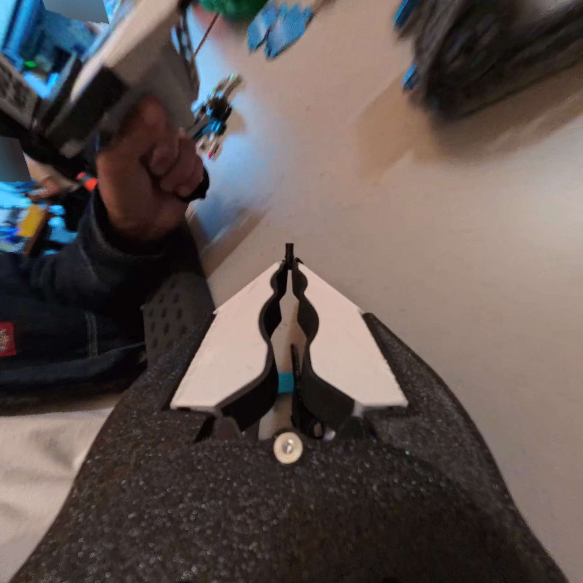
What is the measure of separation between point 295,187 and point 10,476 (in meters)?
0.351

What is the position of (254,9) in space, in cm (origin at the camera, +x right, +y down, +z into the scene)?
(-5.7, -43.4, 37.7)

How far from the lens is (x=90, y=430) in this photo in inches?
10.15

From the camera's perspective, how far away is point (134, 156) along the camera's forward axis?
0.641 ft

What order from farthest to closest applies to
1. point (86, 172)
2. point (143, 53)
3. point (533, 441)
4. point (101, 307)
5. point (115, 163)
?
1. point (101, 307)
2. point (86, 172)
3. point (115, 163)
4. point (143, 53)
5. point (533, 441)

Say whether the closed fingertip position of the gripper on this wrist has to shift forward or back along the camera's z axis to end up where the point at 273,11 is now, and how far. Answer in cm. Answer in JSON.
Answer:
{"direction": "forward", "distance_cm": 16.7}

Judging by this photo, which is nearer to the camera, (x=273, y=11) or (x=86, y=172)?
(x=86, y=172)

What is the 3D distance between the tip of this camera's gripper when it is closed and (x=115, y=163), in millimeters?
169

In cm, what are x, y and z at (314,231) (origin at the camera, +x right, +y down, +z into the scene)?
(1.8, -4.7, 19.1)

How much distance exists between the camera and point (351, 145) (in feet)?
0.629

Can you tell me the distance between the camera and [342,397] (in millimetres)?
65

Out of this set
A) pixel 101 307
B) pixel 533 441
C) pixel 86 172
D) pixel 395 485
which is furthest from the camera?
pixel 101 307

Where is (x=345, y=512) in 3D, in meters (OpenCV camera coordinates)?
(0.009, 0.039, 0.043)

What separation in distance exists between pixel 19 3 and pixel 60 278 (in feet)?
22.288

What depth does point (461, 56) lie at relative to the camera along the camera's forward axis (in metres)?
0.128

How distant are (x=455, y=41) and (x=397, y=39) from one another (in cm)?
10.0

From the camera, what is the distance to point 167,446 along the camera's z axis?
5.5 cm

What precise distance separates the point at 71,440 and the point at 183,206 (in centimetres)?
26.6

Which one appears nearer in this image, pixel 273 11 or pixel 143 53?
pixel 143 53

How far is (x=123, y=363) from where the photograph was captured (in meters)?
0.294

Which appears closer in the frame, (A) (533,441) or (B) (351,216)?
(A) (533,441)

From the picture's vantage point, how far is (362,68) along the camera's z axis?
208 mm

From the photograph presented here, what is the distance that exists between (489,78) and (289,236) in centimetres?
14.9

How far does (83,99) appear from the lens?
5.90 inches

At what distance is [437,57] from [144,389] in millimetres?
198

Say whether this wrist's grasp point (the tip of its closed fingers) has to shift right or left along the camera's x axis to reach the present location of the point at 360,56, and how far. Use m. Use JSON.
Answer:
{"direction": "right", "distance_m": 0.061}

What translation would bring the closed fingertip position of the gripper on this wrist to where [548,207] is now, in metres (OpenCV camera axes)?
(0.116, -0.023, -0.043)
